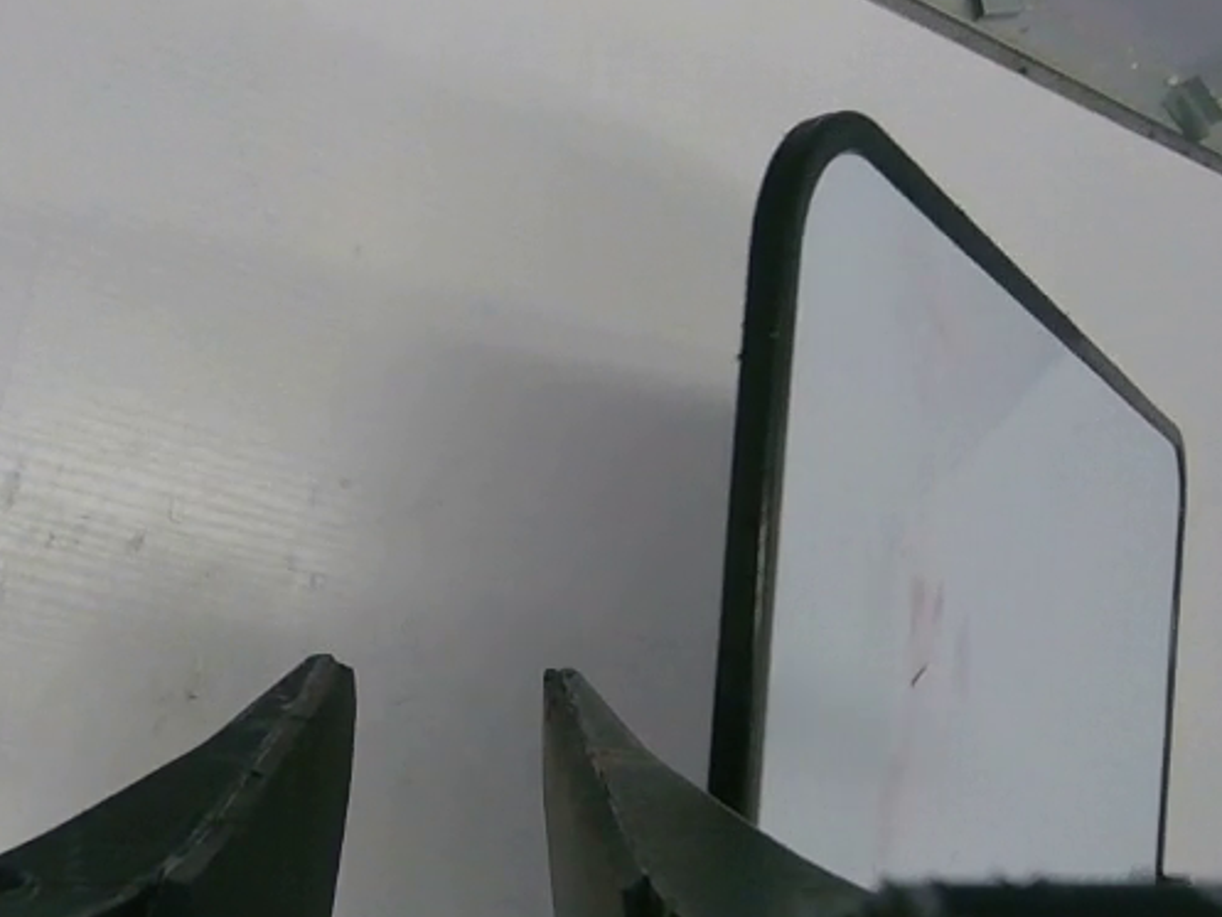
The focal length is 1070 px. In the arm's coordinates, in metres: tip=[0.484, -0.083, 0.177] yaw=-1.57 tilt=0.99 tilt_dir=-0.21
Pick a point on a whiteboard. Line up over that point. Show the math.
Whiteboard: at (957, 490)
Going straight down, the gripper lands at: (294, 660)
Error right in the image ≈ 0.096 m
Error up in the image ≈ 0.032 m
Image right, in the arm's axes = (cos(yaw), sin(yaw)) = (cos(-1.57), sin(-1.57)) = (0.001, -1.000)
Image up, in the arm's axes = (-sin(yaw), cos(yaw)) = (1.000, 0.001)
Move = error right · image right + error up · image up = 0.096 · (0.001, -1.000) + 0.032 · (1.000, 0.001) = (0.032, -0.096) m
Target = tip + move = (0.484, -0.083) + (0.032, -0.096) = (0.516, -0.179) m
Distance to move = √(0.032² + (-0.096)²) = 0.101 m
Already lined up (within 0.02 m)? 0.101 ≥ 0.02, so no
